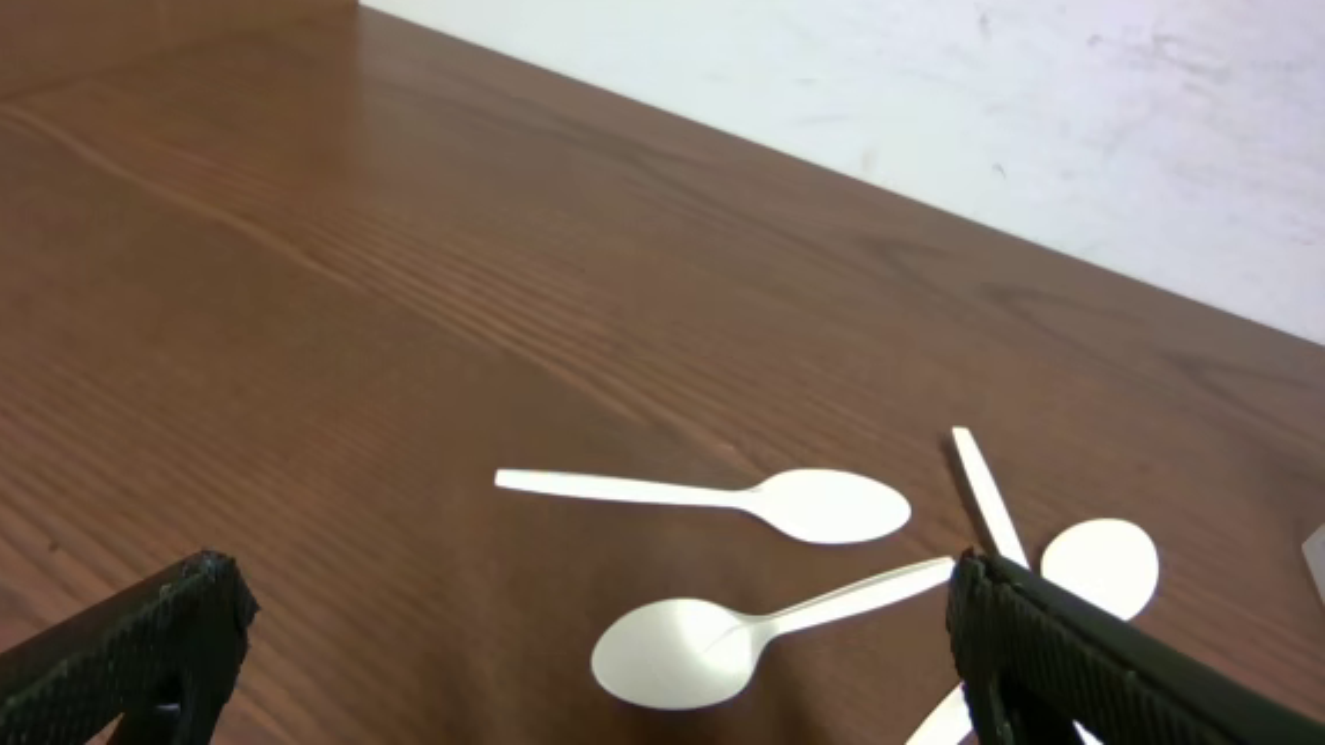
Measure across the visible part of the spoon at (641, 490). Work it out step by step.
Actual span ≈ 17.1 cm
Edges: (495, 479), (910, 513)
Span in pixels = sqrt((910 - 495)^2 + (513 - 479)^2) = 416 px
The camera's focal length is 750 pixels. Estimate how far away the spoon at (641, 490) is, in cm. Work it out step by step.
Distance from the camera = focal length * actual span / span in pixels = 750 * 17.1 / 416 = 30.8 cm
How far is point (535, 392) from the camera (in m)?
0.35
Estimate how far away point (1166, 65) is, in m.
0.47
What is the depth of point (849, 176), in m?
0.59
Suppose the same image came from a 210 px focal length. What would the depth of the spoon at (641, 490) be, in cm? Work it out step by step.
Distance from the camera = focal length * actual span / span in pixels = 210 * 17.1 / 416 = 8.6 cm
